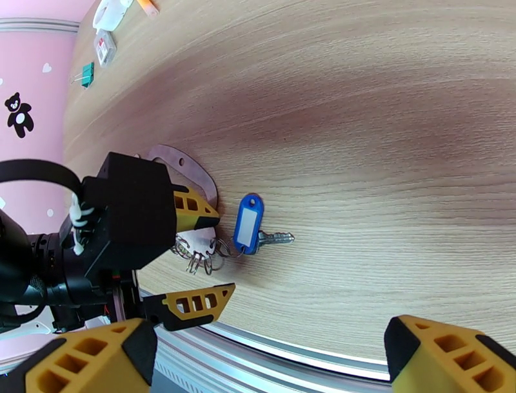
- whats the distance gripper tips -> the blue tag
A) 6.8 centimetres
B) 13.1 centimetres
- B
